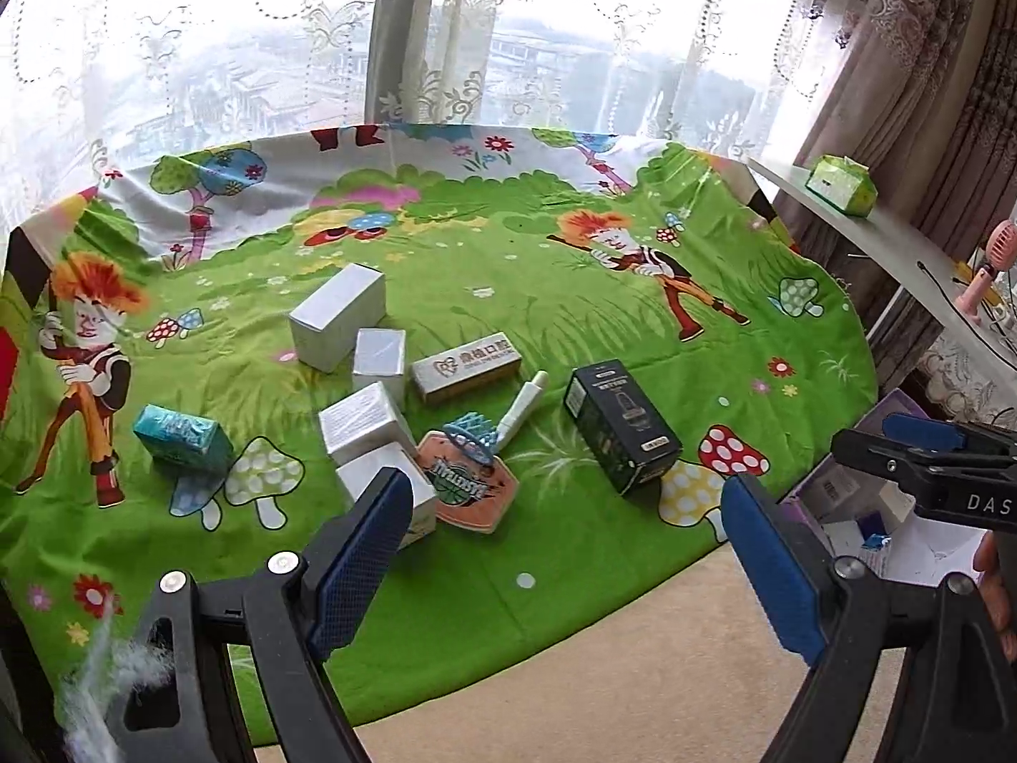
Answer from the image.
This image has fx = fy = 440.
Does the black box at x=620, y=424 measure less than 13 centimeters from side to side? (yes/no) Yes
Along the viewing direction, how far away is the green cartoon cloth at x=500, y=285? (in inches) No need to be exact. I'd say 16 inches.
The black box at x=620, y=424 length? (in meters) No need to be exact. That's around 0.09 meters.
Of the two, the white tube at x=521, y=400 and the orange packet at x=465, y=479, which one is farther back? It's the white tube.
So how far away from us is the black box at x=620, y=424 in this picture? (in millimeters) 272 millimeters.
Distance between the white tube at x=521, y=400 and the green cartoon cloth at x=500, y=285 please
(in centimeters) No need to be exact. I'd say 15 centimeters.
